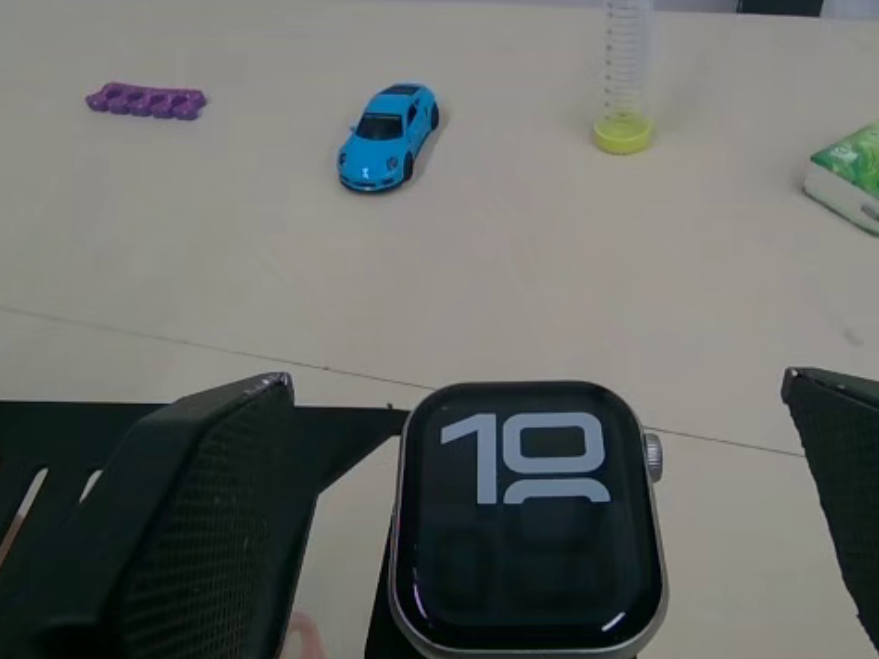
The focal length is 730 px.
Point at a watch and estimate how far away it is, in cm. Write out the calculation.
Location: (526, 513)
Endpoints: (395, 525), (657, 525)
Apparent size = 657 - 395 = 262 px
Real size ~ 3.5 cm
Distance = focal length * real size / apparent size = 730 * 3.5 / 262 = 9.8 cm
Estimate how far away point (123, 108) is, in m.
0.54
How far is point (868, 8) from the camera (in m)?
0.66
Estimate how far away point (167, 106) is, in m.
0.53
